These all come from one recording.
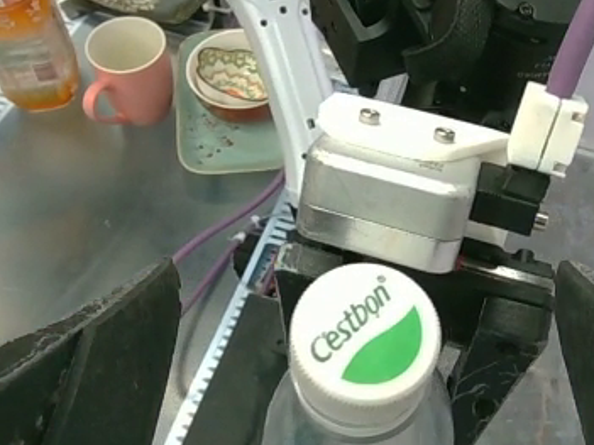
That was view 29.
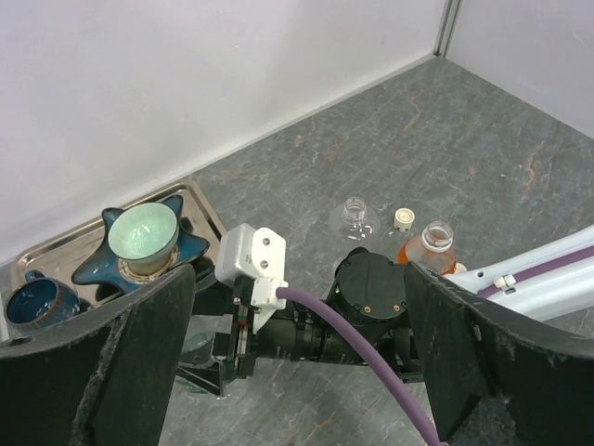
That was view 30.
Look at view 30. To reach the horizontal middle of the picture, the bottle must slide left.
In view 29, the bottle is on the left.
